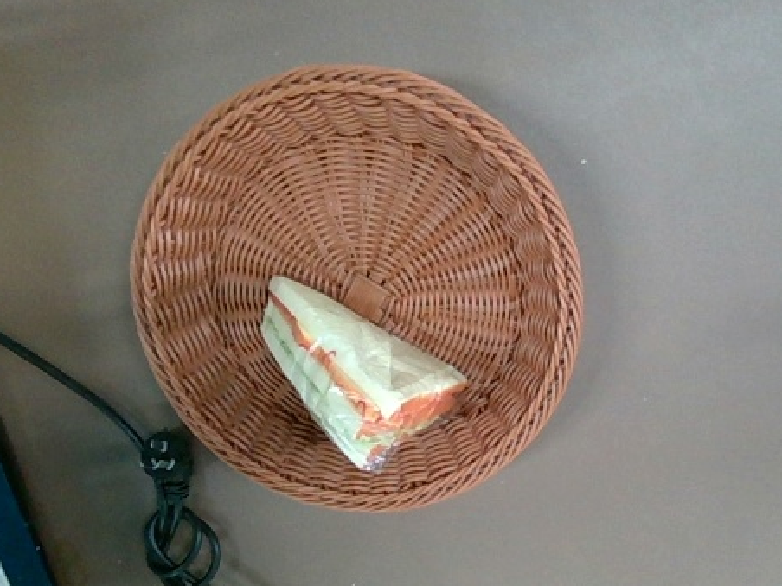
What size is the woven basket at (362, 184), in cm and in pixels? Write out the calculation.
Actual size ≈ 28.8 cm
Edge pixels: (134, 288), (580, 288)
Size in the image = 580 − 134 = 446 px
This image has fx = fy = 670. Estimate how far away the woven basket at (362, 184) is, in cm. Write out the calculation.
Depth = focal length × actual size ÷ size in the image = 670 × 28.8 ÷ 446 = 43.3 cm
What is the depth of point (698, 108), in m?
0.44
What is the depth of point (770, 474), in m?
0.53
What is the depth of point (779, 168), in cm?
45.4
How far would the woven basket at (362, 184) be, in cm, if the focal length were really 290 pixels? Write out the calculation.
Depth = focal length × actual size ÷ size in the image = 290 × 28.8 ÷ 446 = 18.7 cm
